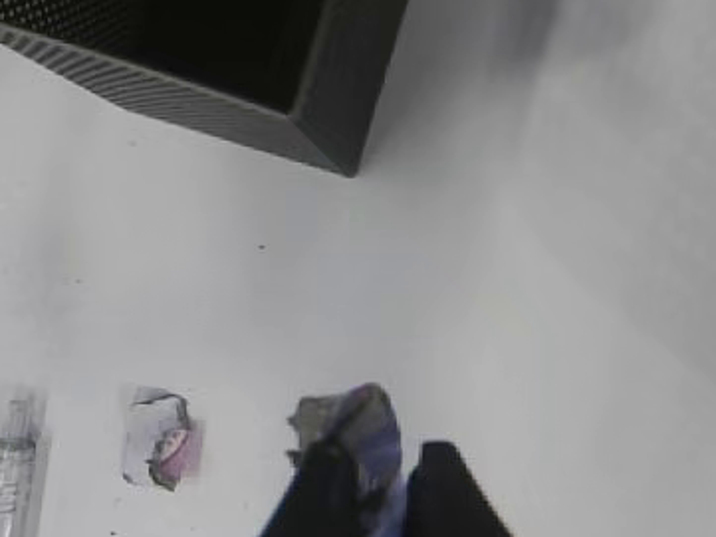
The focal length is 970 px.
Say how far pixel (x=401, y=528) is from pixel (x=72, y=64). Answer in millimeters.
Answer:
142mm.
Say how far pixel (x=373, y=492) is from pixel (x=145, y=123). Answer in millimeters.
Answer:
203mm.
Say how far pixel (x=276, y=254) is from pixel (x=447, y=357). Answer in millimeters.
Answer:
57mm.
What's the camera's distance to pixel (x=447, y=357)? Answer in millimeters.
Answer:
276mm.
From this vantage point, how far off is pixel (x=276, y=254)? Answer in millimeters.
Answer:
281mm.
